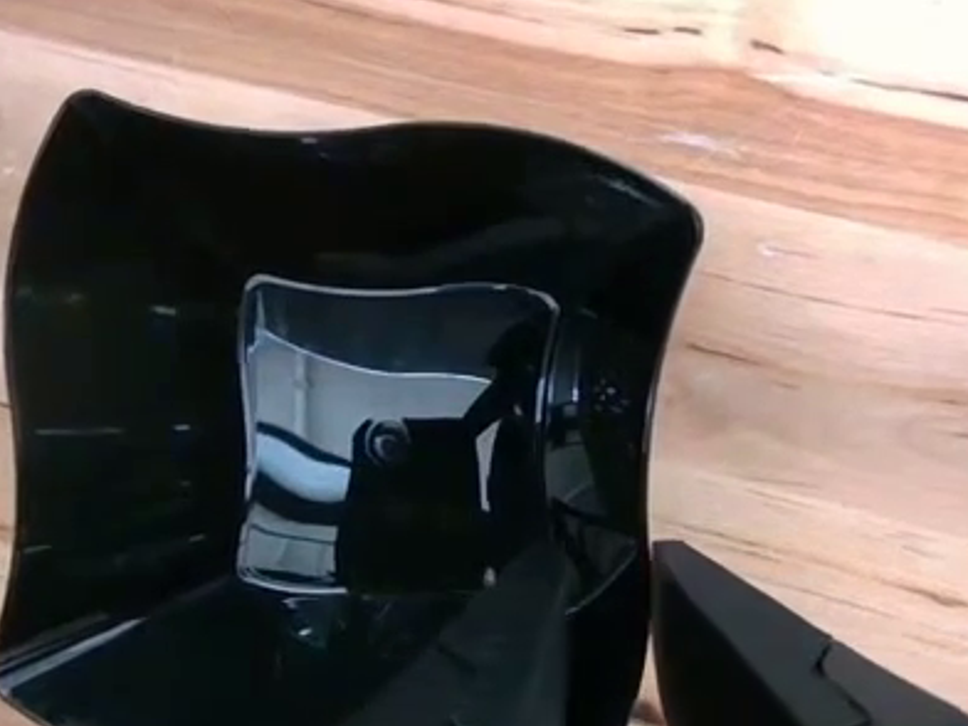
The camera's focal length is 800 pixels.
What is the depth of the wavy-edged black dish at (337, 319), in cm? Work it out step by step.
Actual size ≈ 10.5 cm
Edges: (14, 408), (646, 493)
Apparent size = √((646 − 14)² + (493 − 408)²) = 638 px
Depth = focal length × actual size / apparent size = 800 × 10.5 / 638 = 13.2 cm
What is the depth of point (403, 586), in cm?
13.2
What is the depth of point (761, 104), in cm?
12.5
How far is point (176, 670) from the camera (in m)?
0.126
